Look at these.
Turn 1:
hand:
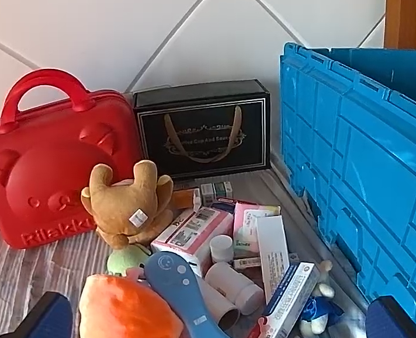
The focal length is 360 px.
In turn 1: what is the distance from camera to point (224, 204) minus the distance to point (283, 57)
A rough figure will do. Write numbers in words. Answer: Nine centimetres
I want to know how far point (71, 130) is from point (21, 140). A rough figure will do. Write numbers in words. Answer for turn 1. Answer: Eight centimetres
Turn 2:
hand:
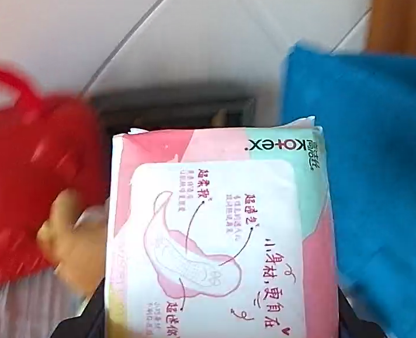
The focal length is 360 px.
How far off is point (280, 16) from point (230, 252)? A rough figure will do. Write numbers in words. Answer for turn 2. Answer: Seventy-six centimetres
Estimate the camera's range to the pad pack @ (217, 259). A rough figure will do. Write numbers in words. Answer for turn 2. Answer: Nine centimetres
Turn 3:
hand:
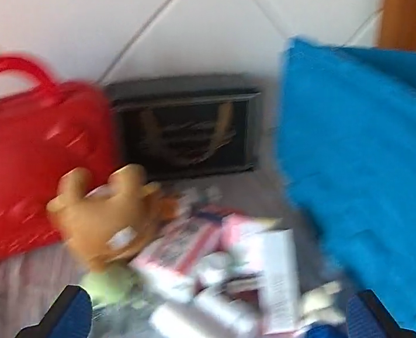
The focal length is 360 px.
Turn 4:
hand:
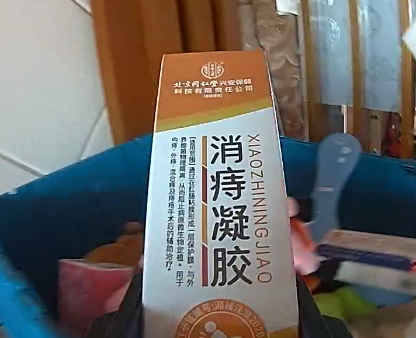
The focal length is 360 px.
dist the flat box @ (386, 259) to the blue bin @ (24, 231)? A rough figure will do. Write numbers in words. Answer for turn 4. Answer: Forty-seven centimetres
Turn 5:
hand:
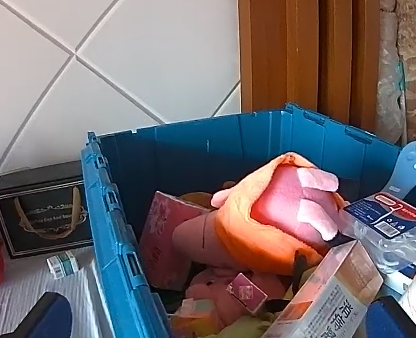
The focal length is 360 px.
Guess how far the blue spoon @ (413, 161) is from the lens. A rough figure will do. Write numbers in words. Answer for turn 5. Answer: Forty centimetres
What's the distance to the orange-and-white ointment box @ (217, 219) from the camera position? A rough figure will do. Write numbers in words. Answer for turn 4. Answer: Eleven centimetres
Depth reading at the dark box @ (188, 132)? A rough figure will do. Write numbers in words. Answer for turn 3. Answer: Sixty-four centimetres
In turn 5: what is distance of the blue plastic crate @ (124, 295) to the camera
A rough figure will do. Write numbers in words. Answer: Twenty-three centimetres
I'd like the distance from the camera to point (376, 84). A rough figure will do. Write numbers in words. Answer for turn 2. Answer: Thirty-two centimetres
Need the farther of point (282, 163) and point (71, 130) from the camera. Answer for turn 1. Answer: Point (282, 163)
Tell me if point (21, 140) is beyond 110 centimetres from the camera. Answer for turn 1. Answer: No
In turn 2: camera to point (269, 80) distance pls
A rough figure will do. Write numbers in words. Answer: Eighty-two centimetres
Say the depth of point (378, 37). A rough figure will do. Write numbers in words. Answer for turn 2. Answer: Seventy-eight centimetres
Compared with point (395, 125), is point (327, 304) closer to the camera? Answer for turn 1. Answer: No
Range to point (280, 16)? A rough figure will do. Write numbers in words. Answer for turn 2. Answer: Seventy-five centimetres
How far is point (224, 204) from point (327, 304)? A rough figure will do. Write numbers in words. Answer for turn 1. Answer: Twenty-seven centimetres
